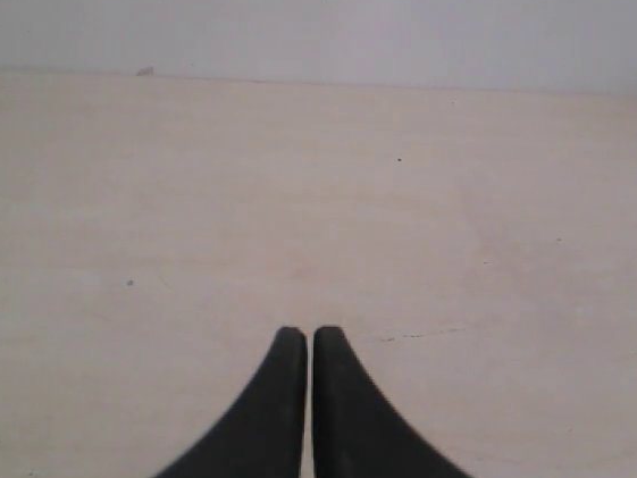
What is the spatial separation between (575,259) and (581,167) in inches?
5.71

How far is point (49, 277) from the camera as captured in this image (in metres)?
0.37

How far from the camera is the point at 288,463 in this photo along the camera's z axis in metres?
0.07

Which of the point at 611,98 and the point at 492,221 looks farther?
the point at 611,98

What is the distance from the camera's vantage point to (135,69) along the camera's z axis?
25.57 inches

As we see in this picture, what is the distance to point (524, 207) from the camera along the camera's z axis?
1.503ft

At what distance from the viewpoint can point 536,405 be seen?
1.006 feet

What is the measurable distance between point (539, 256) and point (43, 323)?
0.33m

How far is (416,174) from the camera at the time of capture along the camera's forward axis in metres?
0.49

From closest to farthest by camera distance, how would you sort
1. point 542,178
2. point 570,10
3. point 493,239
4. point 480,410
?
point 480,410 < point 493,239 < point 542,178 < point 570,10

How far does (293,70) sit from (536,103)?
0.908 ft

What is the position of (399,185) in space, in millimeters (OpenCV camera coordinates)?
(69, -46, 477)

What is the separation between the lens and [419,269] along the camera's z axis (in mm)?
391

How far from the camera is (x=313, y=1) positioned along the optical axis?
0.59m

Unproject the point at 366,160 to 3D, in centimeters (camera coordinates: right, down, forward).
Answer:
(4.4, -7.2, 51.1)

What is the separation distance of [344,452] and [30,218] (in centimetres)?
40.9

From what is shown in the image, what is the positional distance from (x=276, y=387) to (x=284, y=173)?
406mm

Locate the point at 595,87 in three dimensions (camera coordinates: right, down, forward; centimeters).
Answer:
(31.8, -17.4, 64.1)

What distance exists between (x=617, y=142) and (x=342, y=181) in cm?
28.8

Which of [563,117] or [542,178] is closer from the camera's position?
[542,178]

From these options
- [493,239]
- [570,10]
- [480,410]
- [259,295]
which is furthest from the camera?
[570,10]

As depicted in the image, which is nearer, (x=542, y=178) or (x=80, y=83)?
(x=542, y=178)

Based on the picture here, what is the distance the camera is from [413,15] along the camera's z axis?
1.950 feet
